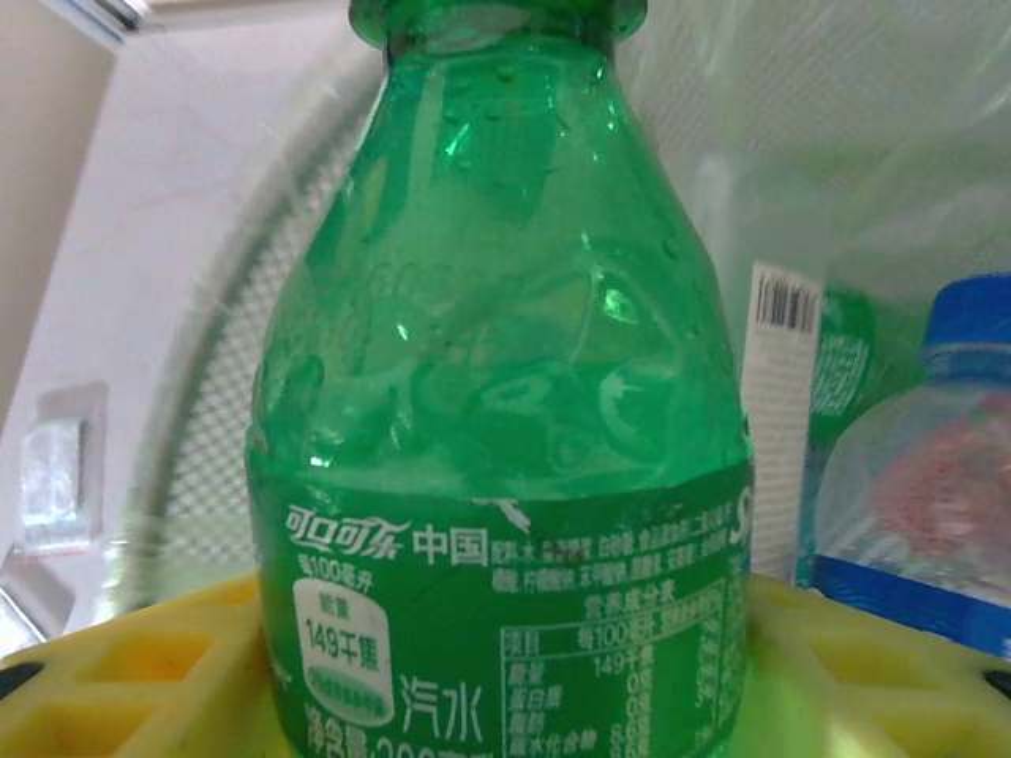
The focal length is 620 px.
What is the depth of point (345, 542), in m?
0.055
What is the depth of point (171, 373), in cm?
12.4
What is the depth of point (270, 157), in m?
0.125
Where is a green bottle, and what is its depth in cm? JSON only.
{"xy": [499, 450], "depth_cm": 5.5}
